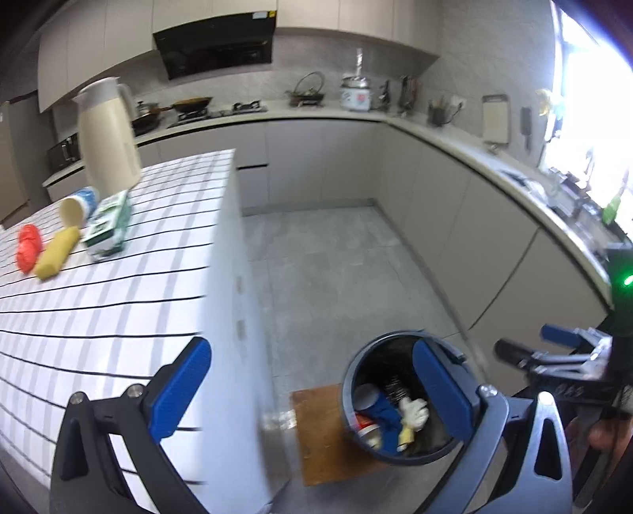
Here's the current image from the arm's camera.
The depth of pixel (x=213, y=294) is 24.5 cm.
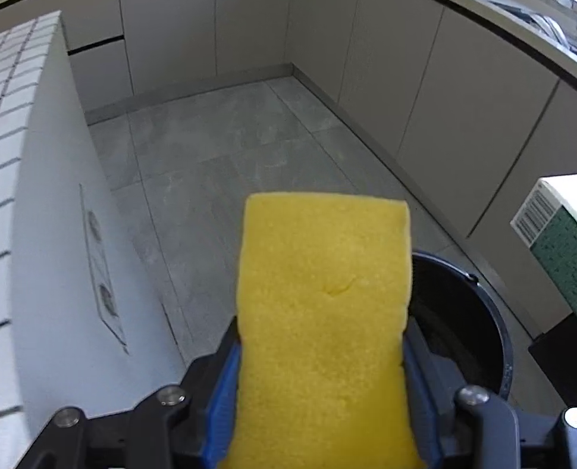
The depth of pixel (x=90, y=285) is 30.1 cm.
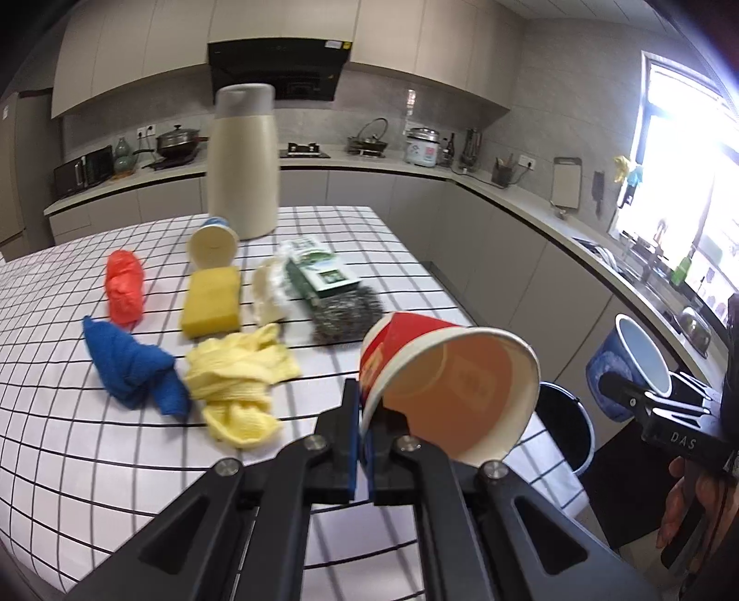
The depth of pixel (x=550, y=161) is 141.3 cm.
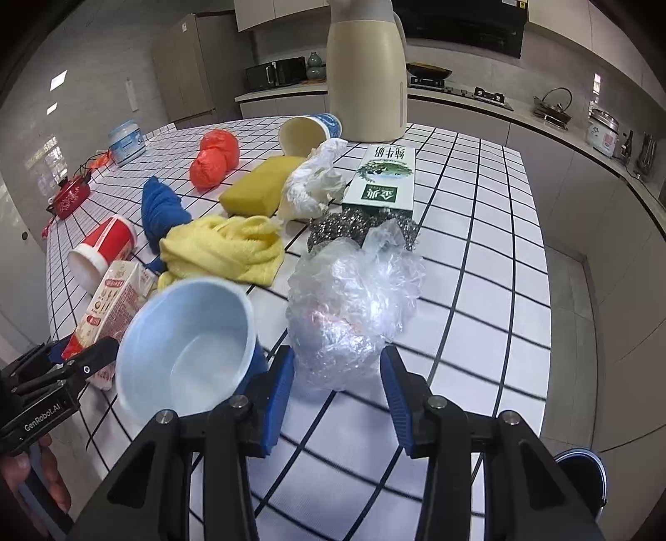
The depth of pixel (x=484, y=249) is 18.9 cm.
